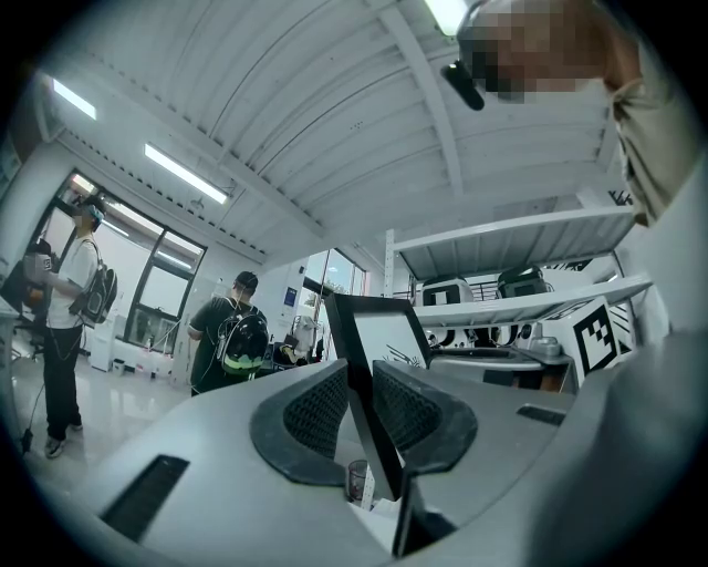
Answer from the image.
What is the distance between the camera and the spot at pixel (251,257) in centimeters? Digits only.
345
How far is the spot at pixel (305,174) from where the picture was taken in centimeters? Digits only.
174
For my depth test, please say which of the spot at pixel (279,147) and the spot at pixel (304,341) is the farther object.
spot at pixel (304,341)
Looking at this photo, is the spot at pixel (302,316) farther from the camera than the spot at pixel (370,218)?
Yes
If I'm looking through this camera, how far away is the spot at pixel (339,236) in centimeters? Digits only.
248
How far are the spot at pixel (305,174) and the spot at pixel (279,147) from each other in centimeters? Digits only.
43
